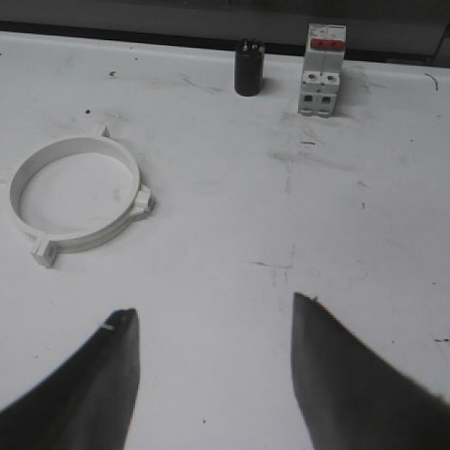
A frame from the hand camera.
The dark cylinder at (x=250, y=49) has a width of 3cm.
